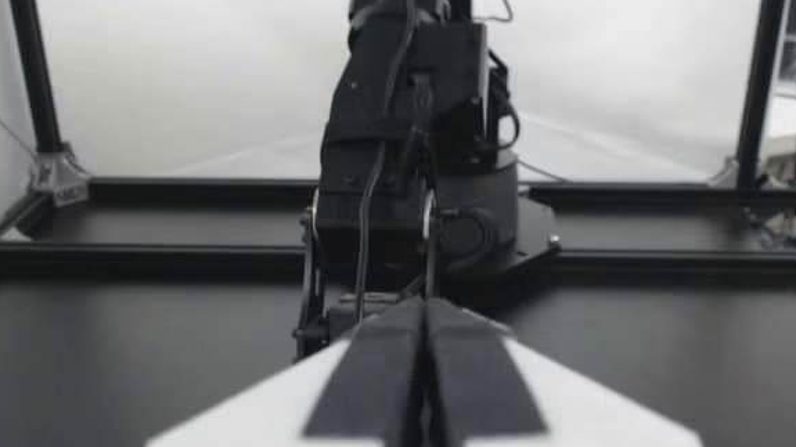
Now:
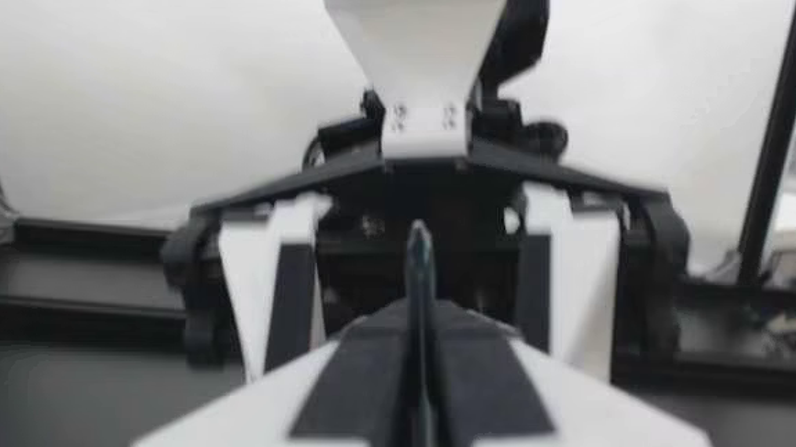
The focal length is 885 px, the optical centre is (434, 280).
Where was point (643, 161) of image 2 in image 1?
[645, 81]
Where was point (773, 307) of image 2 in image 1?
[770, 209]
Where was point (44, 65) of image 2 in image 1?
[99, 39]
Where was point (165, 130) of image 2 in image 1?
[210, 89]
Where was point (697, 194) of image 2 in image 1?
[696, 108]
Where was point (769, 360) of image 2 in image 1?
[766, 253]
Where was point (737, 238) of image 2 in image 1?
[734, 146]
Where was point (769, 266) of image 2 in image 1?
[765, 169]
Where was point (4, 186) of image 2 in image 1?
[75, 150]
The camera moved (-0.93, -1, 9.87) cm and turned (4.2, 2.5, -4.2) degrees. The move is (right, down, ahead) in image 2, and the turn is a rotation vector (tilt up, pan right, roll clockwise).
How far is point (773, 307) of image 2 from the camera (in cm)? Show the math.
In image 1: (770, 209)
Lens distortion: small
Without the rotation = (770, 209) rotated by (-4.2, -2.5, 4.2) degrees = (728, 298)
Parallax in x = 728 - 773 = -45 px
Pixels from centre = 728 - 434 = 294 px
Depth = (focal length * move right - pixels from centre * move ahead) / parallax = (885 * (-0.93) - 294 * 9.87) / (-45) = (-823.05 - 2901.78) / (-45) = -3724.83 / (-45) = 82.8 cm
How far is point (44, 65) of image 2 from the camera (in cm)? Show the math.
In image 1: (99, 39)
Lens distortion: small
Without the rotation = (99, 39) rotated by (-4.2, -2.5, 4.2) degrees = (77, 79)
Parallax in x = 77 - 44 = 33 px
Pixels from centre = 77 - 434 = -357 px
Depth = (focal length * move right - pixels from centre * move ahead) / parallax = (885 * (-0.93) - (-357) * 9.87) / 33 = (-823.05 - (-3523.59)) / 33 = 2700.54 / 33 = 81.8 cm
